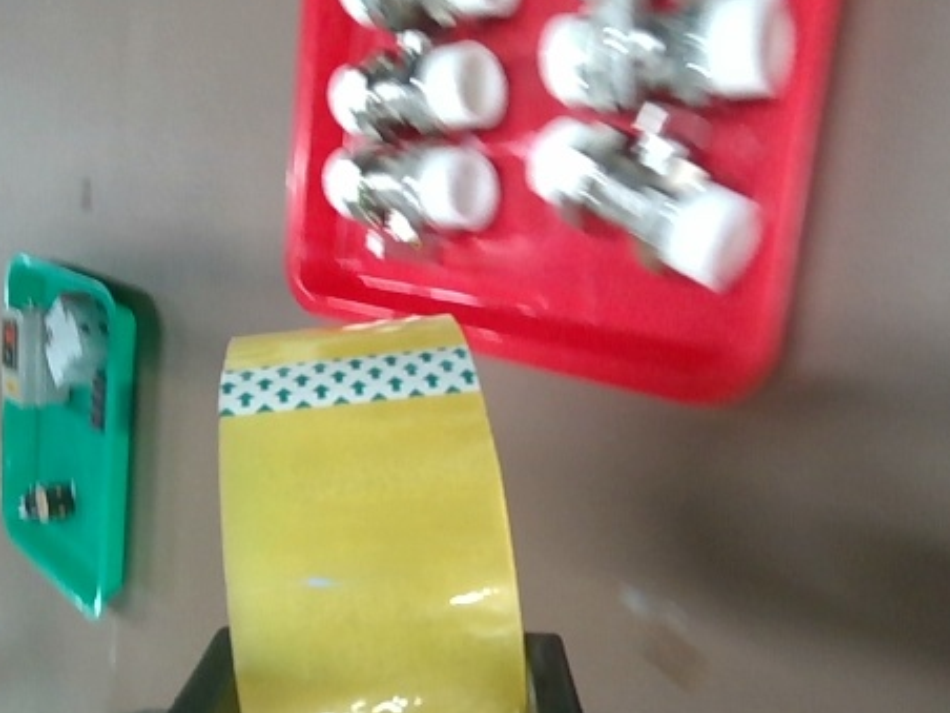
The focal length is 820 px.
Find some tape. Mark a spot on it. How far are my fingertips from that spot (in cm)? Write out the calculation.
Where the fingertips would meet: at (395, 676), depth ≈ 16.4 cm
Tape: at (375, 623), depth ≈ 13.6 cm
Ahead = object depth − fingertip depth = 13.6 − 16.4 = -2.8 cm
Right of the fingertips ≈ -0.2 cm
Down from the fingertips ≈ -1.9 cm
Distance = √(ahead² + right² + down²) = √((-2.8)² + (-0.2)² + (-1.9)²) = 3.4 cm
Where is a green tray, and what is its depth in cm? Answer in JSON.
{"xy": [53, 444], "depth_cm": 88.8}
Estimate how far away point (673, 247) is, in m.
0.35
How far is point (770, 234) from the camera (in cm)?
33.6
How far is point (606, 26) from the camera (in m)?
0.35
